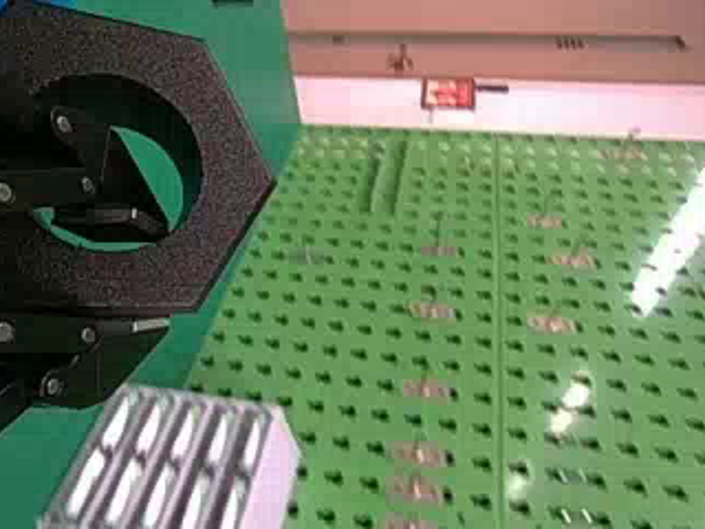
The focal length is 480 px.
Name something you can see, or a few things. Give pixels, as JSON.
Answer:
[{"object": "nut", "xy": [232, 166]}]

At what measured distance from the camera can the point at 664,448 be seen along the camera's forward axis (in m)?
0.641

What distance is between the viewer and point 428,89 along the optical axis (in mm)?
1594

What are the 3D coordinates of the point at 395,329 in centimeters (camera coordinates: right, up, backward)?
(7.3, -11.1, -80.9)

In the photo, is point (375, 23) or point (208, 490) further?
point (375, 23)

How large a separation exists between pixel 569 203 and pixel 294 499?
0.773 meters

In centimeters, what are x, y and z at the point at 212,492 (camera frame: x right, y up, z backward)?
(-14.9, -24.3, -50.4)

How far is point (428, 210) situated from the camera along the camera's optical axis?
1.001m

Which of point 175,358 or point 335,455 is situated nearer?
point 335,455

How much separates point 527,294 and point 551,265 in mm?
88

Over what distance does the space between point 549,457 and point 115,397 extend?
1.898 ft

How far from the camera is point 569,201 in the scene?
98.6 cm

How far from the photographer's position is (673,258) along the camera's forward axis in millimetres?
862

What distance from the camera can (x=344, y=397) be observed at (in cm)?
73.2

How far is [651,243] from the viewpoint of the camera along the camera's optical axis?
2.930 feet

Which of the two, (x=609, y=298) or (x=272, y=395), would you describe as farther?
(x=609, y=298)

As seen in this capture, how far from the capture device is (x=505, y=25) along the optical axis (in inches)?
74.16

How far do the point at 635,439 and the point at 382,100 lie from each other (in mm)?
1238
